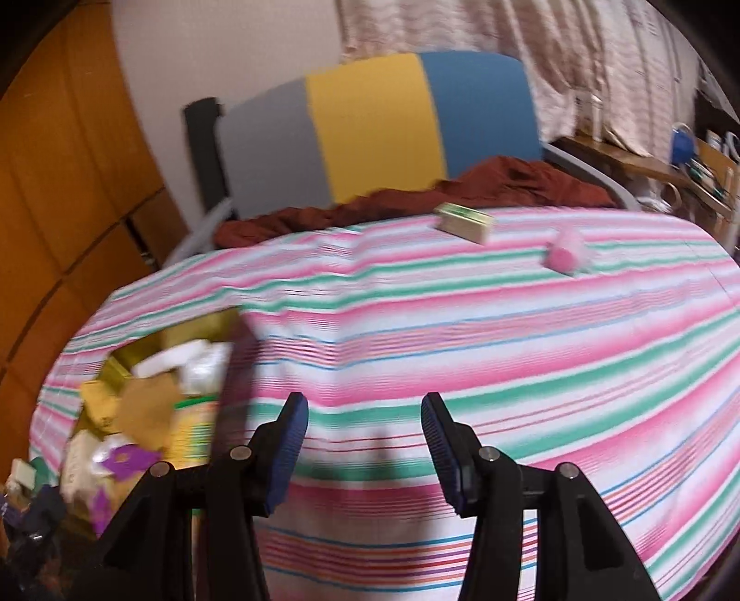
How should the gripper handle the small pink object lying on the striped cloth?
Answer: It should close slowly around the sides of the object and use light force, as the object may be soft.
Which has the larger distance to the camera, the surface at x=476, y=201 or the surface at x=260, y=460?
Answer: The surface at x=476, y=201 is deeper.
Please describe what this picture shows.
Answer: A two-fingered black gripper is positioned above a striped cloth that holds an open container of assorted items, a small box and a small pink object, with a grey, yellow and blue panel behind them.
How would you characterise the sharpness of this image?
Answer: Somewhat soft, with noticeable motion blur.
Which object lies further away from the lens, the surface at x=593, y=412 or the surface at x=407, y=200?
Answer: The surface at x=407, y=200 is farther.
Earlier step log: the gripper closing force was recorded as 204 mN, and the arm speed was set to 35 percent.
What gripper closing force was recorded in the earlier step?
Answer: The recorded gripper closing force was 204 mN.
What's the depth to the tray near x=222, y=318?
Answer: Maybe 26.4 cm.
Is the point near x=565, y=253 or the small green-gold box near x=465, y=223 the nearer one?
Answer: The point near x=565, y=253 is nearer the lens.
